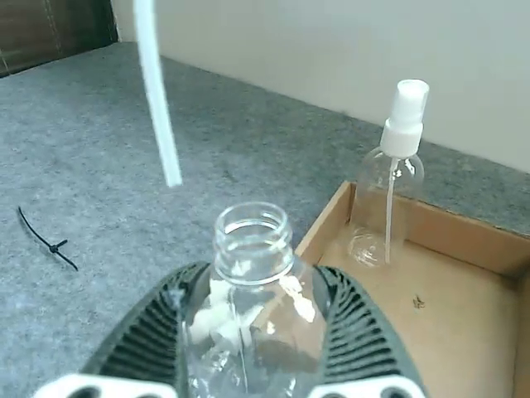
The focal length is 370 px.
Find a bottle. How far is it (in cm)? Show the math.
Position in the image: (391, 177)
Edges: (362, 166), (423, 179)
Apparent size = √((423 − 362)² + (179 − 166)²) = 62 px
True size ≈ 3.9 cm
Depth = focal length × true size / apparent size = 370 × 3.9 / 62 = 23.3 cm
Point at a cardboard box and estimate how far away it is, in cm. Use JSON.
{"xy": [453, 296], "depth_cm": 27.2}
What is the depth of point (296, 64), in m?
0.493
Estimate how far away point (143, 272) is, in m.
0.284
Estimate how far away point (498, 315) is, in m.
0.260
